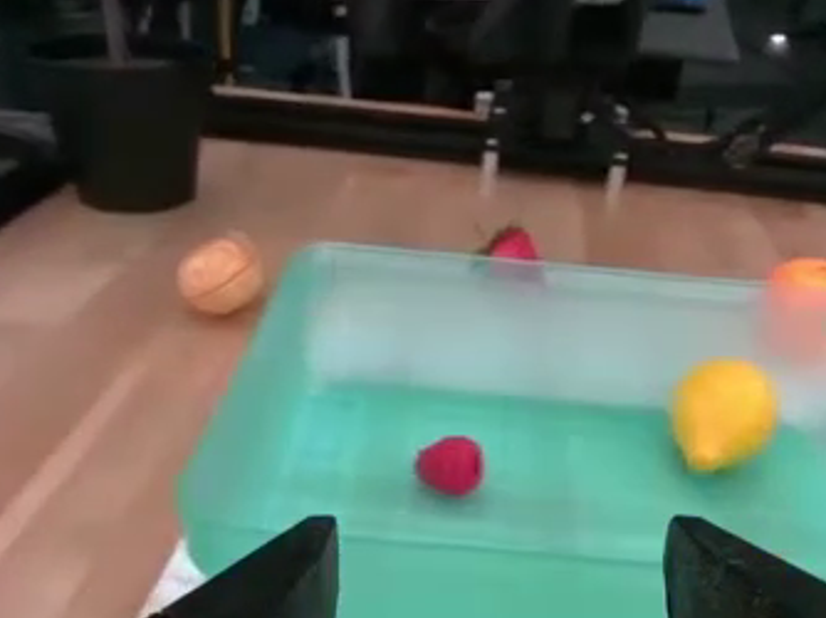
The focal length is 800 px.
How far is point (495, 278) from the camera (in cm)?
35.9
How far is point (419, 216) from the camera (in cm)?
58.5
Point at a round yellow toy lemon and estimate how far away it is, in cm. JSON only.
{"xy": [725, 396], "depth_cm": 33.1}
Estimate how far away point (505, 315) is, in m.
0.368
